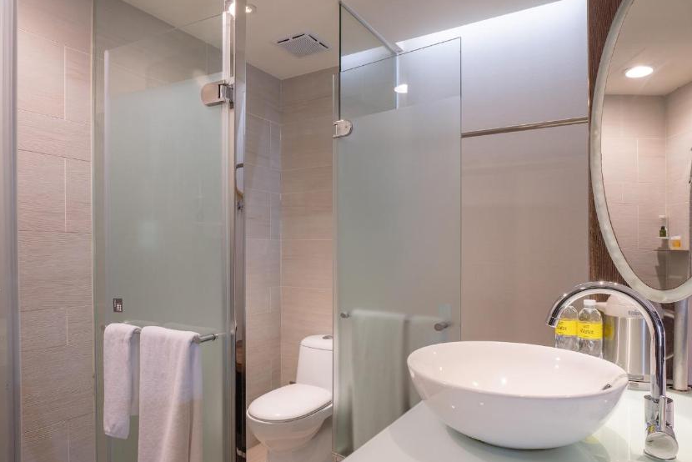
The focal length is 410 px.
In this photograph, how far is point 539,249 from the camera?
196 centimetres

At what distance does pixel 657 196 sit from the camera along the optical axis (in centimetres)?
116

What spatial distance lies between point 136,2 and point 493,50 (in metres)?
1.65

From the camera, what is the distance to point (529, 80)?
206 centimetres

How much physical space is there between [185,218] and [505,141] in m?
1.56

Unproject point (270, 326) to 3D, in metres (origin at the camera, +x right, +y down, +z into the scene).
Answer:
(-0.50, 0.64, 2.68)

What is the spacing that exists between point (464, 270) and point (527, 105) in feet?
2.86

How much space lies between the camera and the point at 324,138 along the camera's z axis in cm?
268

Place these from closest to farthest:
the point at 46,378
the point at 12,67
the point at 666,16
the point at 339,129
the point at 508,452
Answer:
the point at 508,452
the point at 12,67
the point at 666,16
the point at 46,378
the point at 339,129

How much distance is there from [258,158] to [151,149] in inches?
46.9

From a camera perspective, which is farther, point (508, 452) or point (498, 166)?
point (498, 166)

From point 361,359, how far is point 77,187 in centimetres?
129

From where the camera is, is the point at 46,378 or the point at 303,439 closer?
the point at 46,378

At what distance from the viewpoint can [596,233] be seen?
1284mm

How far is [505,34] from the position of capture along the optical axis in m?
2.12

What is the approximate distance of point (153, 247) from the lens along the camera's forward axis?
1480 mm

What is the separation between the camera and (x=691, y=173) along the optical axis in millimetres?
1094

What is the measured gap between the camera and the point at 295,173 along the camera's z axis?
2779 mm

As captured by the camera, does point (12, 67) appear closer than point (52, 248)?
Yes

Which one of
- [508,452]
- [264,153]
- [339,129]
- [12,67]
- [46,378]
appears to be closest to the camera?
[508,452]

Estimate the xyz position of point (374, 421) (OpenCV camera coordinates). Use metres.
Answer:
(0.12, 0.81, 1.69)

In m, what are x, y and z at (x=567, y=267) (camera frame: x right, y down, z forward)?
(1.03, 0.17, 1.89)

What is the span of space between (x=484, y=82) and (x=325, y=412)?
191 cm
